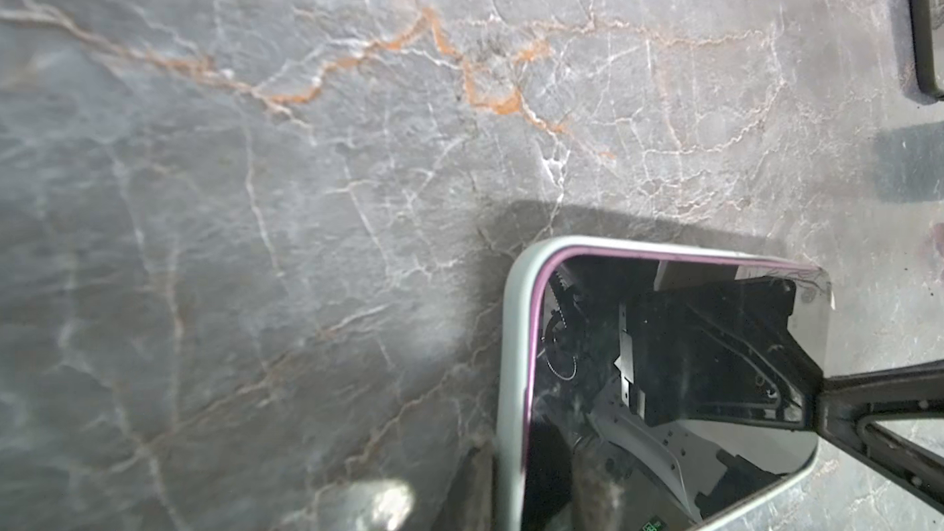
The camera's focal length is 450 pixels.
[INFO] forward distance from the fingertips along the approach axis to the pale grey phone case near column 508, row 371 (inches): 0.5
